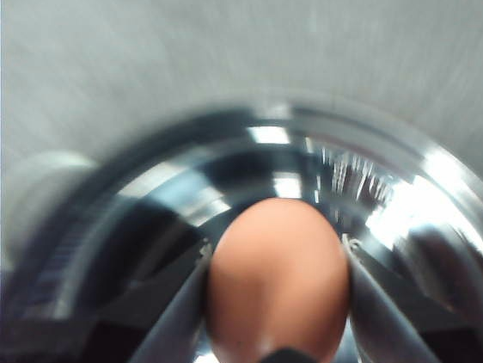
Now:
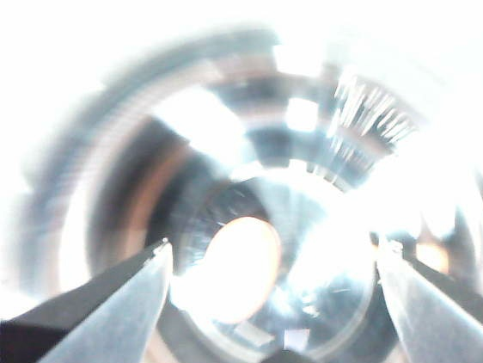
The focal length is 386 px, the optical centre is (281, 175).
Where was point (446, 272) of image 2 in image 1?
hidden
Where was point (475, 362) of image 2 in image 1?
on the gripper
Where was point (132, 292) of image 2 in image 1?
on the gripper
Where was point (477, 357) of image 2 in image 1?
on the gripper
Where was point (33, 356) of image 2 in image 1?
on the gripper
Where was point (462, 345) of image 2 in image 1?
on the gripper
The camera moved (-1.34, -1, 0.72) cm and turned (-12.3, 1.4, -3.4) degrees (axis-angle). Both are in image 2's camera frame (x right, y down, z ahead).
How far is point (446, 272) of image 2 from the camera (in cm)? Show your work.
In image 1: hidden, so can't triangulate
Depth by eye ~ 21.4 cm
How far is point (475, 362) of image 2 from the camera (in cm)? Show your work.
In image 1: it moves with the camera, so can't triangulate
Depth by eye ~ 7.3 cm
